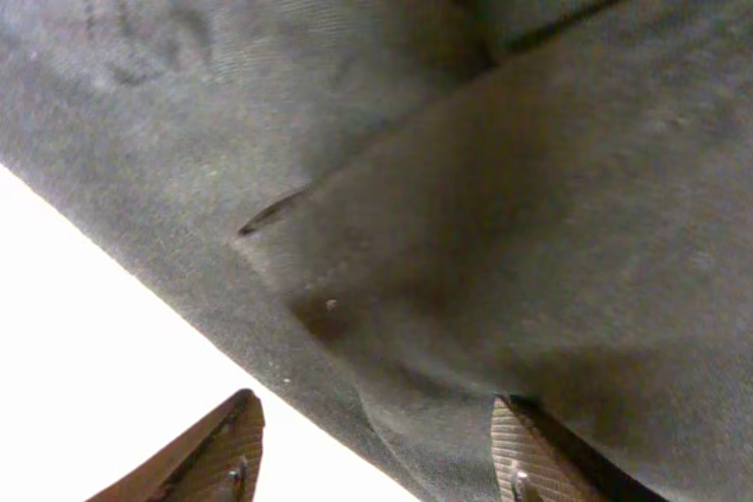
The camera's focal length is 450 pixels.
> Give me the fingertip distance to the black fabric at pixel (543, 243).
51 millimeters
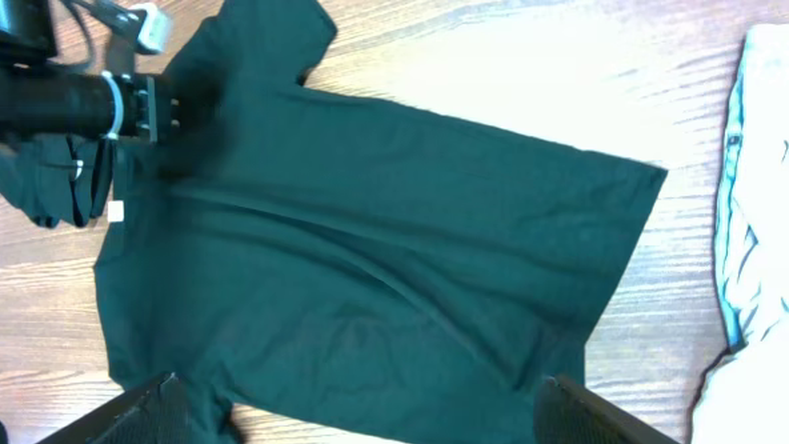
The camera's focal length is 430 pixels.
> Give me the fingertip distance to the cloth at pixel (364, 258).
379 millimeters
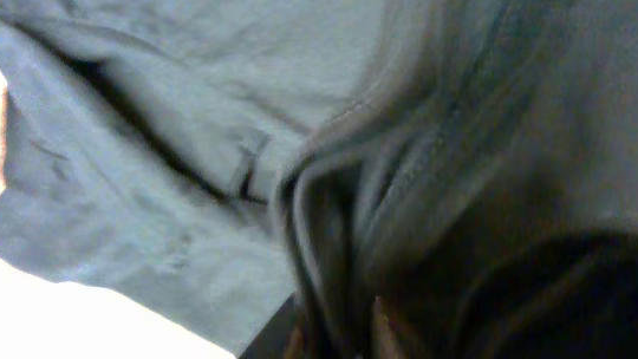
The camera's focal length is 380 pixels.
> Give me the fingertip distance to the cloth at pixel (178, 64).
173 millimeters
